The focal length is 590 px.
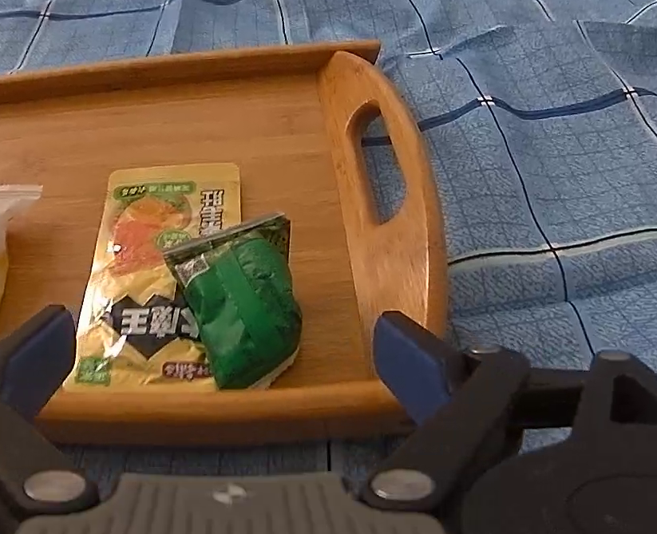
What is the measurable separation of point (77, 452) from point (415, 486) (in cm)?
16.8

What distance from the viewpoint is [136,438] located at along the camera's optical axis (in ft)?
0.61

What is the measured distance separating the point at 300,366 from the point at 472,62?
0.769 ft

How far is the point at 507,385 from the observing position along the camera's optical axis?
0.283 ft

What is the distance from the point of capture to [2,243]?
23.4 centimetres

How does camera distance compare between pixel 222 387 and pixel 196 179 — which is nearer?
pixel 222 387

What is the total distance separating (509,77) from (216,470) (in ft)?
0.94

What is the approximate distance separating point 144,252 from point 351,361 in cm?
9.9

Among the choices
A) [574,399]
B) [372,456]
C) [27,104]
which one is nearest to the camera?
[574,399]

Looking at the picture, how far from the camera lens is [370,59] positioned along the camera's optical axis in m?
0.36

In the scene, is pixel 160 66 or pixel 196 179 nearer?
pixel 196 179

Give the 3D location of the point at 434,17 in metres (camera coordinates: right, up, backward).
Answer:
(0.082, 0.177, -0.403)

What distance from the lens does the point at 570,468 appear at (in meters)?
0.06

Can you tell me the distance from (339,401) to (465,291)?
0.08 metres

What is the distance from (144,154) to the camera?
304 millimetres

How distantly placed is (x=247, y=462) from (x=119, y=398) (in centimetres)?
4.8

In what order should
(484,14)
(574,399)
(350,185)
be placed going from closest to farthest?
(574,399), (350,185), (484,14)

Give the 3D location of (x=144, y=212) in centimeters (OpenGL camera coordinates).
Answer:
(-8.4, 2.4, -26.3)

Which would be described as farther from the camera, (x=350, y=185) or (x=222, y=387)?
(x=350, y=185)

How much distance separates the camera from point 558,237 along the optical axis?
0.843ft

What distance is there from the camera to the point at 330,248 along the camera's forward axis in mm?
258

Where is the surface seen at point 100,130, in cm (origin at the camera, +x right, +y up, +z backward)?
(-13.2, 7.8, -32.1)

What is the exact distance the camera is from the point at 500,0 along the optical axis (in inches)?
16.54
